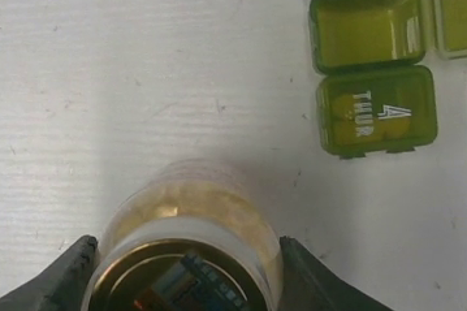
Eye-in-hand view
From the hand's current position, the lid at pixel x=371, y=111 is to the right.
Looking down the gripper's axis, the fingertips are behind the lid at pixel x=371, y=111 by 0.052 m.
The bottle at pixel x=186, y=283 lies roughly 0.045 m from the fingertips.
